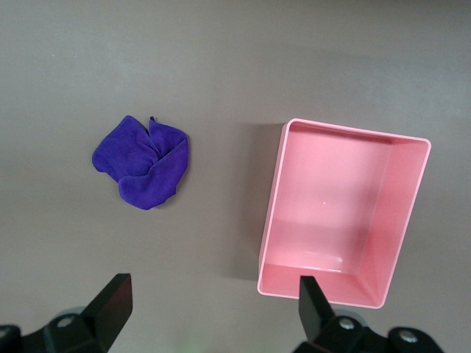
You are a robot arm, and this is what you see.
- Cutting the print down the middle and keeping only the left piece, would you still have most of the pink bin located at (347, 182)?
- No
- Which side of the image, left or right, is nearer to the pink bin located at (347, 182)?
- Right
